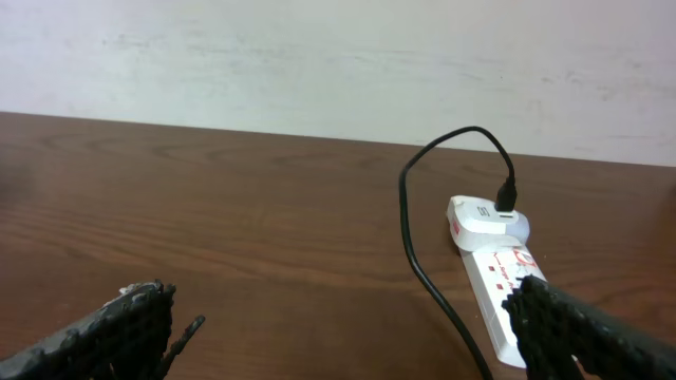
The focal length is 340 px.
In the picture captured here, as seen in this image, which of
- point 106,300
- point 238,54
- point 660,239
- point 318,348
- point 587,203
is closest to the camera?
point 318,348

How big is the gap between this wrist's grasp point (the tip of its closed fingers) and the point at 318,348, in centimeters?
19.3

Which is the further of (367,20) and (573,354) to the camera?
(367,20)

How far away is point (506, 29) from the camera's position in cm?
50.9

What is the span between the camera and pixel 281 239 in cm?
37.3

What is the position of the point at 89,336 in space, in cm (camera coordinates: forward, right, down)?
(6.9, -5.0, 3.0)

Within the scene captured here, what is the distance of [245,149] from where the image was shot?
1.825 feet

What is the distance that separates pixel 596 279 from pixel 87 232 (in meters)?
0.54

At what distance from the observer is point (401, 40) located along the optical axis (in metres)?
0.53

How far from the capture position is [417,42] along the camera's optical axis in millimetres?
527

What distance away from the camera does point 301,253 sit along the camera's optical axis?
355 millimetres

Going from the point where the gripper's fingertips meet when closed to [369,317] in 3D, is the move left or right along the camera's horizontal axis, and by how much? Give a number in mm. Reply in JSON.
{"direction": "right", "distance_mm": 29}

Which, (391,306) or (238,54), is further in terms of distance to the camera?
(238,54)

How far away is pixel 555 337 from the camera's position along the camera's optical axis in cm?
7.5

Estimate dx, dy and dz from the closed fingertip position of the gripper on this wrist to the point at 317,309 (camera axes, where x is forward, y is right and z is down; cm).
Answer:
(20.1, -1.5, 7.0)

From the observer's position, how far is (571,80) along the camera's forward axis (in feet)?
1.77

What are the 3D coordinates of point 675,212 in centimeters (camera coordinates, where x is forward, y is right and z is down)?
(46.5, 46.5, 3.3)

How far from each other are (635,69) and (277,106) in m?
0.57

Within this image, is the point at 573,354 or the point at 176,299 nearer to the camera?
the point at 573,354

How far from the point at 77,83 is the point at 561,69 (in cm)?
81.2

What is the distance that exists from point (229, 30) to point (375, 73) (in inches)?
9.42

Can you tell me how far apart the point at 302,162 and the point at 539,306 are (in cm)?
46.4

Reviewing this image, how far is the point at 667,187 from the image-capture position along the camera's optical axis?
523mm

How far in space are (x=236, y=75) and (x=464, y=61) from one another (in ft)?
1.21

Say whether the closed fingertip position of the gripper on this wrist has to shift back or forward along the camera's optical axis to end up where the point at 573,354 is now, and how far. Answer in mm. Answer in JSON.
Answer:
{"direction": "back", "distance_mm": 26}

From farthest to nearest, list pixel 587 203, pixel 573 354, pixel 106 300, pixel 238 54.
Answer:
1. pixel 238 54
2. pixel 587 203
3. pixel 106 300
4. pixel 573 354

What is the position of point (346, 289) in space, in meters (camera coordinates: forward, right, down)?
(0.317, 0.011, 0.094)
